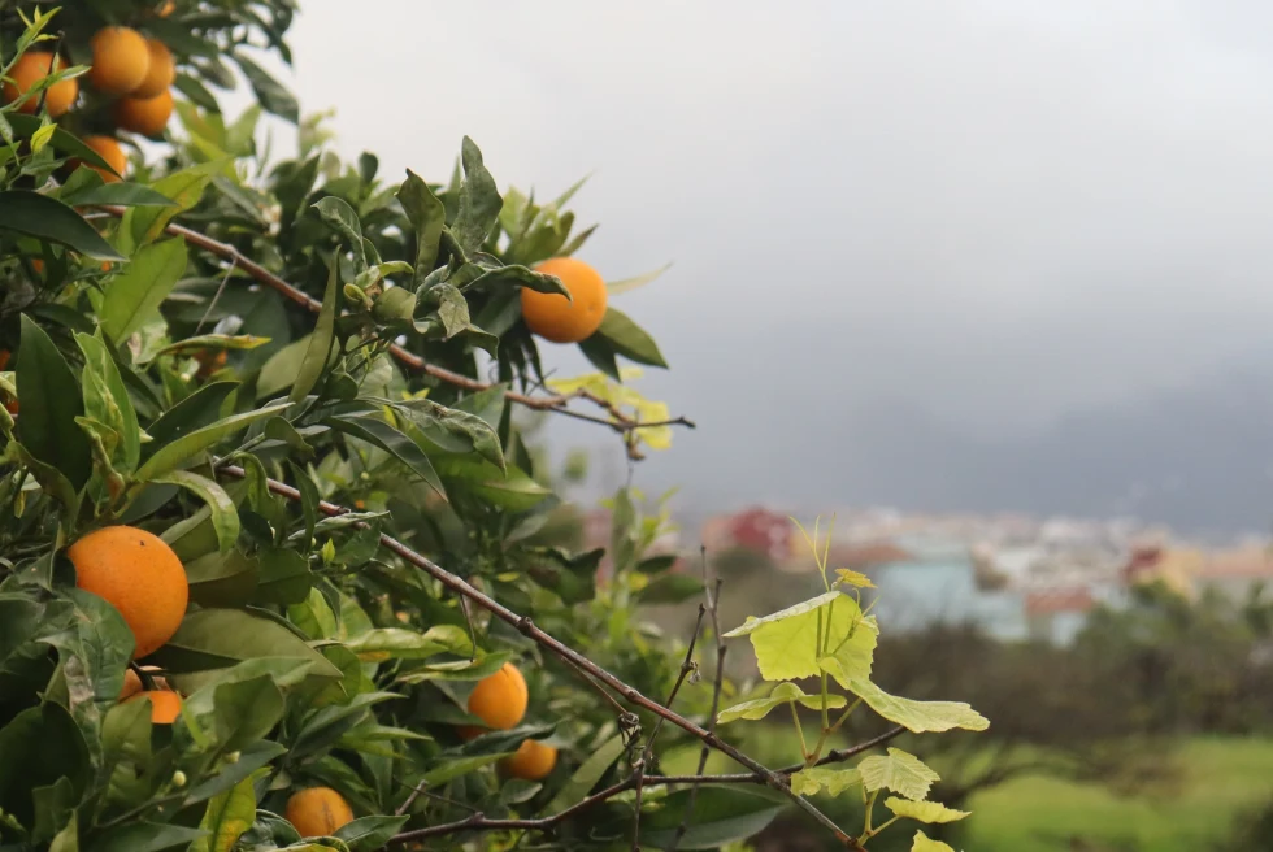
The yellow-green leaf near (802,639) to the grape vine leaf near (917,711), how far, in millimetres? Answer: 77 millimetres
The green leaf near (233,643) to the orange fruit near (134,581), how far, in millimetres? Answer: 74 millimetres
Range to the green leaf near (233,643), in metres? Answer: 0.967 metres
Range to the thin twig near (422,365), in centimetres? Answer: 133.3 centimetres
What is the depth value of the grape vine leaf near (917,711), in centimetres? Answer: 94.0 centimetres
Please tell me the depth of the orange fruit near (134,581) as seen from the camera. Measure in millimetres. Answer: 924 millimetres
